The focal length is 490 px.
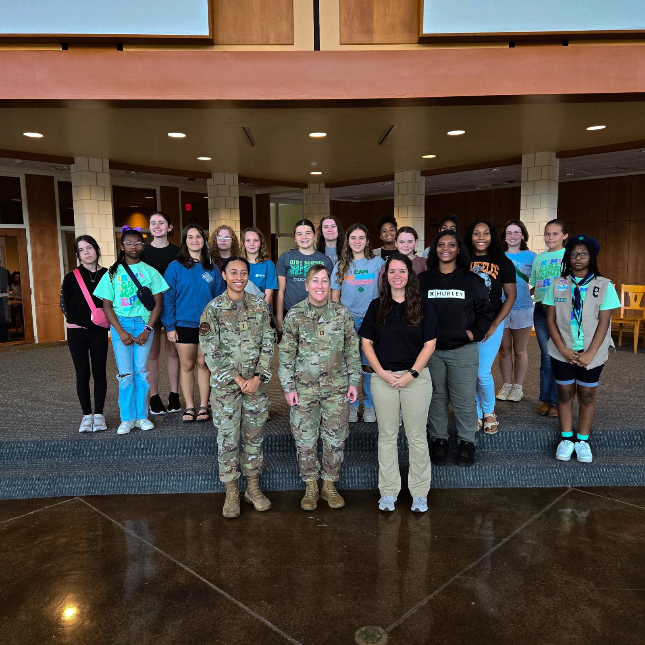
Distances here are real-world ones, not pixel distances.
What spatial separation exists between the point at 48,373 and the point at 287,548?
4.80 m

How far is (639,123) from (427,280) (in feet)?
17.2

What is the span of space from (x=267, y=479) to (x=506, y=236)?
2.99 meters

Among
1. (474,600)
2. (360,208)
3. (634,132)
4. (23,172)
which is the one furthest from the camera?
(360,208)

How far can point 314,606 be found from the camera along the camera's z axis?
230cm

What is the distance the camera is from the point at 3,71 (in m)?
4.53

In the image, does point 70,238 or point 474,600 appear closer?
point 474,600

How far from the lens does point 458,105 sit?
514 cm

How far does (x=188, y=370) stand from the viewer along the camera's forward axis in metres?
4.00

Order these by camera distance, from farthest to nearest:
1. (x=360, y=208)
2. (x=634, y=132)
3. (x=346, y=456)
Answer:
1. (x=360, y=208)
2. (x=634, y=132)
3. (x=346, y=456)

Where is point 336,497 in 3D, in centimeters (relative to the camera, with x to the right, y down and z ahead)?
(9, 114, 321)

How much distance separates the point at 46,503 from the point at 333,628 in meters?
2.31

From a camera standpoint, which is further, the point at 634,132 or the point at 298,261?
the point at 634,132

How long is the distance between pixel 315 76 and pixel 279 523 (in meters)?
3.89

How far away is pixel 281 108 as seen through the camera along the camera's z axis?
5.27 meters

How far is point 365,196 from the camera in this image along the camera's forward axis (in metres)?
14.9

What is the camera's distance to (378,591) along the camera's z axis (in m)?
2.39

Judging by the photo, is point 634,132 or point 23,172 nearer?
point 634,132

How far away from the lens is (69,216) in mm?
10008

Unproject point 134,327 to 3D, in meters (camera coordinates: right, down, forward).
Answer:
(-1.44, 0.04, 3.78)

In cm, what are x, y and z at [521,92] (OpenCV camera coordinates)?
(187, -217, 464)

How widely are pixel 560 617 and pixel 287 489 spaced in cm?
186

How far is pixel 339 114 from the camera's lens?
566cm
